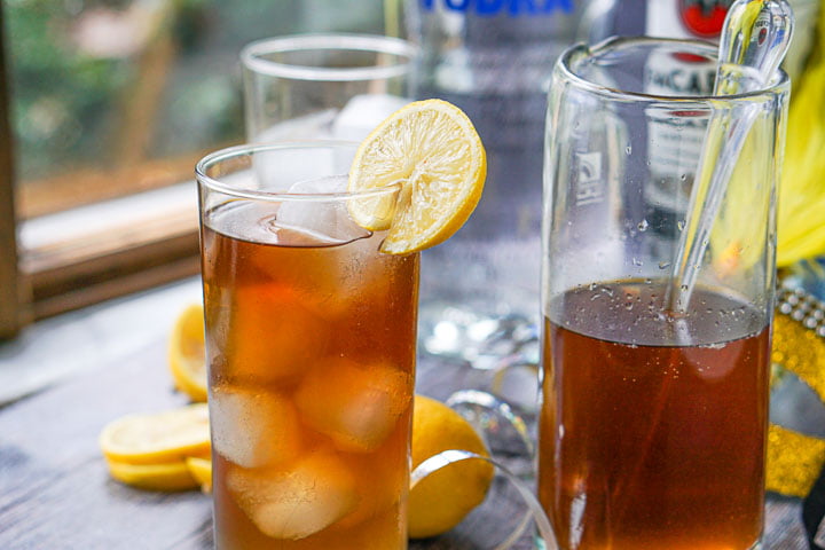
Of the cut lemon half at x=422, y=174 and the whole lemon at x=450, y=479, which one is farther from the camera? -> the whole lemon
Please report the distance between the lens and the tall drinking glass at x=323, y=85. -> roughly 28.6 inches
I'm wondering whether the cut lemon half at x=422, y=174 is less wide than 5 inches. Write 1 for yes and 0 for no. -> 1
